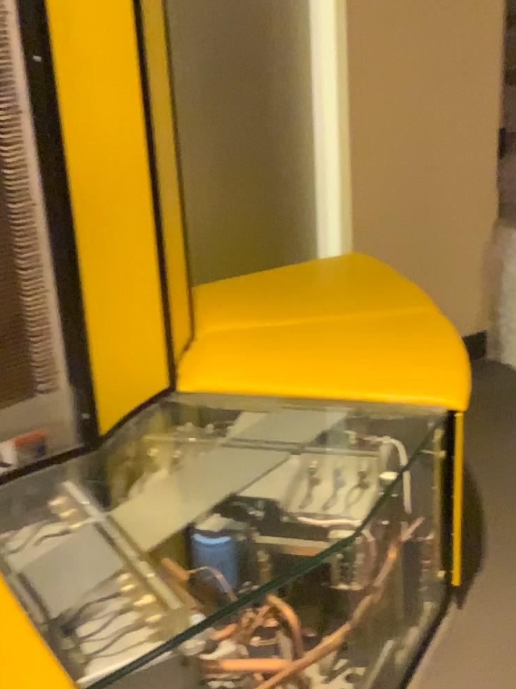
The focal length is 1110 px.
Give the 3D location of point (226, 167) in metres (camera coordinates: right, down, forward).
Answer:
(-0.09, -0.49, 3.09)

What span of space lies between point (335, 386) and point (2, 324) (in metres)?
0.68

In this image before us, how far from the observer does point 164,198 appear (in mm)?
2134

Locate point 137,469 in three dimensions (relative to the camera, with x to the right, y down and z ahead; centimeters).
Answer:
(-23, 24, 215)

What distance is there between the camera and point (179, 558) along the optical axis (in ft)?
6.01

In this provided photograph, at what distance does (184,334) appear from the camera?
2471 millimetres

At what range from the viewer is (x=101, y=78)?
6.44 feet

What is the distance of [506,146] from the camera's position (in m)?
3.73

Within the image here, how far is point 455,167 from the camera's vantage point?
3.26 metres

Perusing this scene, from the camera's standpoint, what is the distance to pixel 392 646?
2.12m

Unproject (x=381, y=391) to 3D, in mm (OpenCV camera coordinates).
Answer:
(249, 94, 2217)

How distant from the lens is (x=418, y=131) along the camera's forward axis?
3.20 meters

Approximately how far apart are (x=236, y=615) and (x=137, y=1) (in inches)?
42.4

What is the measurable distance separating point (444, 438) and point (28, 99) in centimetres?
104

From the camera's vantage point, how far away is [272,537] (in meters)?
1.91
